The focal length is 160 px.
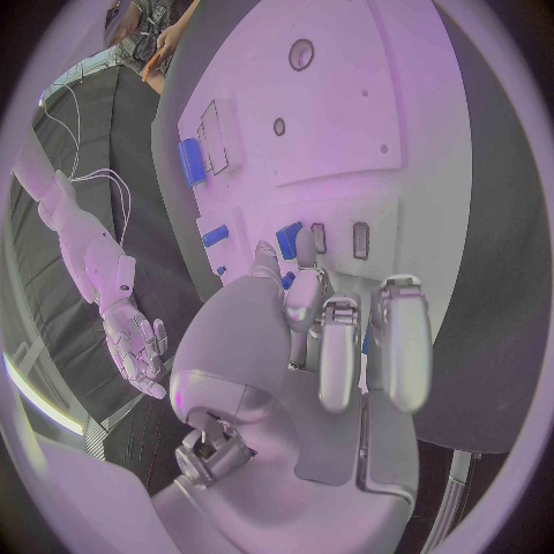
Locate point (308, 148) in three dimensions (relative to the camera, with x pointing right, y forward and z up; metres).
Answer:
(0.022, 0.102, 0.080)

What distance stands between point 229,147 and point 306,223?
111mm

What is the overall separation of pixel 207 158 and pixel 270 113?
121mm

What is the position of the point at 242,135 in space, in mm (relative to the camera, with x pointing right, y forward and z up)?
(-40, 142, 127)

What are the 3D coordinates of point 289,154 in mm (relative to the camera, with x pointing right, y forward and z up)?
(8, 115, 84)

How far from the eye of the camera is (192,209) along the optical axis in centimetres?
33.4

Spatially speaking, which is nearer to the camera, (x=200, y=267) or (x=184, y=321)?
(x=200, y=267)

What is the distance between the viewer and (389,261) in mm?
97

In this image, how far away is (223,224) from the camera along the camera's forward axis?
0.223 meters

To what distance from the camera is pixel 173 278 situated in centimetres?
103.7

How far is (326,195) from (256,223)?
0.321 feet

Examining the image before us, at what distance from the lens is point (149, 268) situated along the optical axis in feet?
2.880

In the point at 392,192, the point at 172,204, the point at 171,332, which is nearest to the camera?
the point at 392,192

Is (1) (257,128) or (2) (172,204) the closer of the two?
(1) (257,128)

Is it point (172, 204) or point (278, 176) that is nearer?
point (278, 176)

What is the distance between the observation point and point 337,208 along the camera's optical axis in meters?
0.109

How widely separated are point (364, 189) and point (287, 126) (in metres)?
0.073

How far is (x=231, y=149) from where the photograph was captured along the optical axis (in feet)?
0.480

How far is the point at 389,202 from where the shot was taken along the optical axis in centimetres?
8.3

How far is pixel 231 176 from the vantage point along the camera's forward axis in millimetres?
184

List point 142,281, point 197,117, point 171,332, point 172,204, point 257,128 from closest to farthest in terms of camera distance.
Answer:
point 257,128 → point 197,117 → point 172,204 → point 142,281 → point 171,332

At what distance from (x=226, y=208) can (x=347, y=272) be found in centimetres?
18.1
